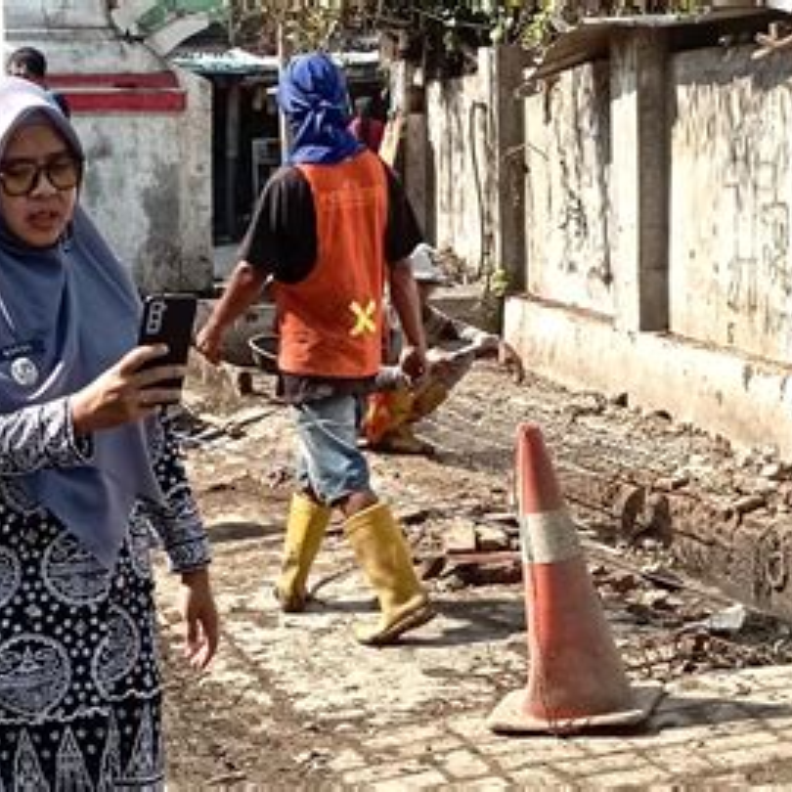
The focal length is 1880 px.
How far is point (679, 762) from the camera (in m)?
5.00
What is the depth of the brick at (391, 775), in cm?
505.7
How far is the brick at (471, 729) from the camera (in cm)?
535.9
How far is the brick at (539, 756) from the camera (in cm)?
509.4
